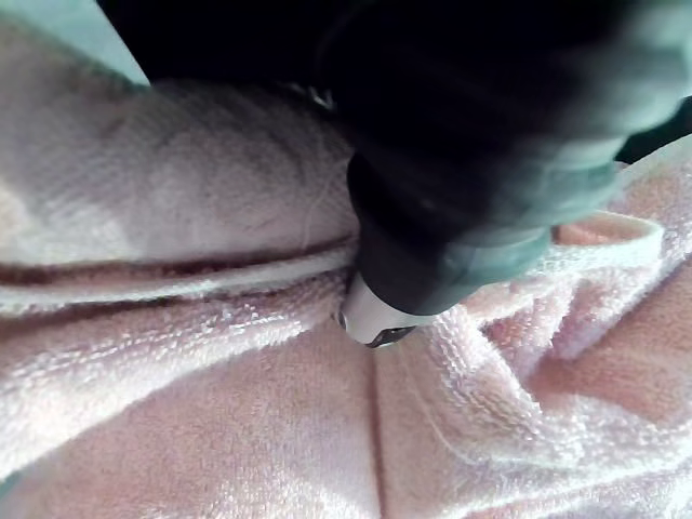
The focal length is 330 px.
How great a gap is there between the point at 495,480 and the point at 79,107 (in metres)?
0.154

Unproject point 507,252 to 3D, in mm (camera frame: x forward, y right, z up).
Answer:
(67, 31, 3)

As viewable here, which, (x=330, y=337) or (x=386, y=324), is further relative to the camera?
(x=330, y=337)

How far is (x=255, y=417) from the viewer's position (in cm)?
10.5

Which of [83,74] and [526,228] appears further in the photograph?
[83,74]

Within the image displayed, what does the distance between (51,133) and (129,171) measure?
21 mm

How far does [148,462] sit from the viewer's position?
10.0 centimetres

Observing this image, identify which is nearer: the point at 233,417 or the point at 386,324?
the point at 386,324

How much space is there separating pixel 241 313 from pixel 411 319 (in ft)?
0.148

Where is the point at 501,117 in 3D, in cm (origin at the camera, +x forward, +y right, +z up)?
(4.8, 2.1, 2.2)

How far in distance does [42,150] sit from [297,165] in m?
0.066

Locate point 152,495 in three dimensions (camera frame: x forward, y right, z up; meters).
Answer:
(0.100, -0.062, -0.069)

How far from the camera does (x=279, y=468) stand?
10.6cm

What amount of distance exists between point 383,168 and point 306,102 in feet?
0.169

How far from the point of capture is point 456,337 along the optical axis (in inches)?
3.46

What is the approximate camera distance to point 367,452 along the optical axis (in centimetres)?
11.0

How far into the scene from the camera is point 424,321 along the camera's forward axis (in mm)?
77

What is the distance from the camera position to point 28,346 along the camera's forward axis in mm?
84

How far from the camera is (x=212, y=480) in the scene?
102 mm

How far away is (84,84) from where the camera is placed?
0.291 feet

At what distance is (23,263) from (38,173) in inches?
0.97
